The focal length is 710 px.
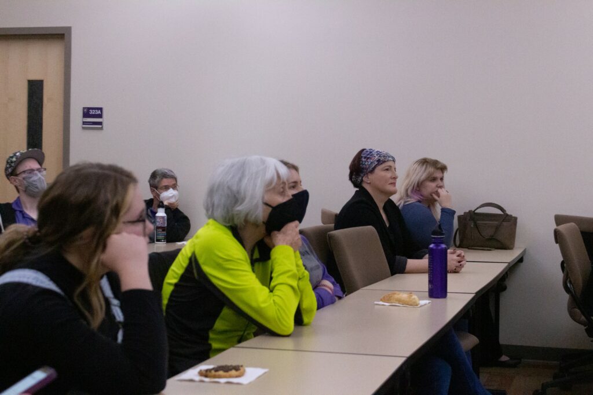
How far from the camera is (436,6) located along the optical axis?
5.16m

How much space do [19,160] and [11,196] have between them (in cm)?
210

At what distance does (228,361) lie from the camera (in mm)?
1780

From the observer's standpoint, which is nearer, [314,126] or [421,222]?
[421,222]

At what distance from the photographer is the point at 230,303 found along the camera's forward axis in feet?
6.83

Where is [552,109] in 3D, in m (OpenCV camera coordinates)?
(1.80, -0.62, 4.96)

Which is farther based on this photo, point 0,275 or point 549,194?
point 549,194

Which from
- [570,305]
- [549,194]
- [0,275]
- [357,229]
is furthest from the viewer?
[549,194]

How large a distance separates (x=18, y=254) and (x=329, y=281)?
186 cm

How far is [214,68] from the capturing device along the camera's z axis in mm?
5598

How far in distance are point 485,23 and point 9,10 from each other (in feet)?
12.6

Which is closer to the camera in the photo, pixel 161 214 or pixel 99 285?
pixel 99 285

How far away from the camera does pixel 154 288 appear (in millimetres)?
2172

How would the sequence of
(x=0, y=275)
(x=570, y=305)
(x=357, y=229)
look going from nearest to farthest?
(x=0, y=275) < (x=357, y=229) < (x=570, y=305)

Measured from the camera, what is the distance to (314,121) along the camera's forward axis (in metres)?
5.39

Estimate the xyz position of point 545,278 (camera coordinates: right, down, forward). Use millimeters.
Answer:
(1772, 578, 5020)

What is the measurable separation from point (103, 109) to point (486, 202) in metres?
3.11

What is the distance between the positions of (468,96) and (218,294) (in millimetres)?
3524

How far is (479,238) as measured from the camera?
4.96 m

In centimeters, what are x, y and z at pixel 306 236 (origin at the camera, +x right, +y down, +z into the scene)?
(5, 19, 343)

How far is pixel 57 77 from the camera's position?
5.86 m

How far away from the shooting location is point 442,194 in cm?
464

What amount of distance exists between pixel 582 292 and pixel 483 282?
0.83m
